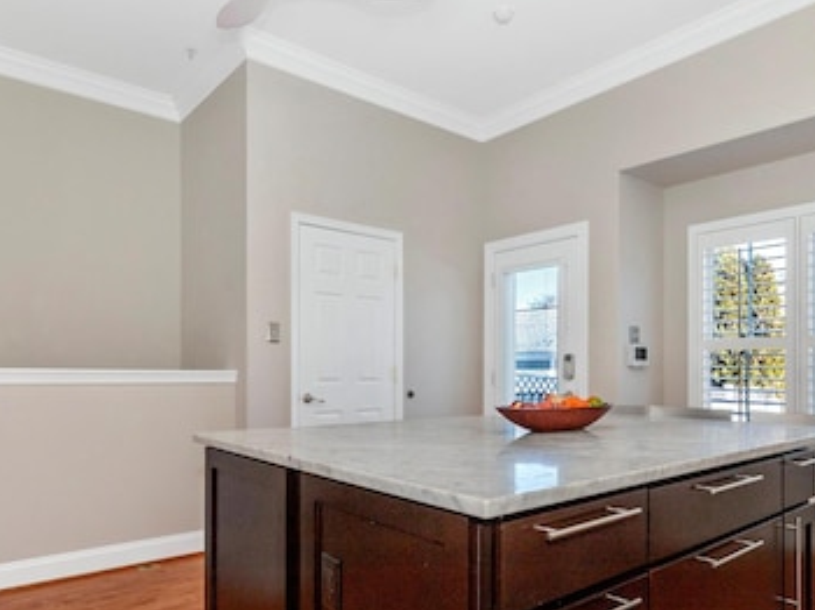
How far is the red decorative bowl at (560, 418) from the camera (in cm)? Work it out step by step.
Edge pixels: (497, 411), (608, 410)
True span ≈ 35.1 cm
Span in the image = √((608 - 497)² + (411 - 410)²) = 111 px
Focal length ≈ 630 px
Distance from the camera = focal length · true span / span in the image = 630 · 35.1 / 111 = 199.2 cm
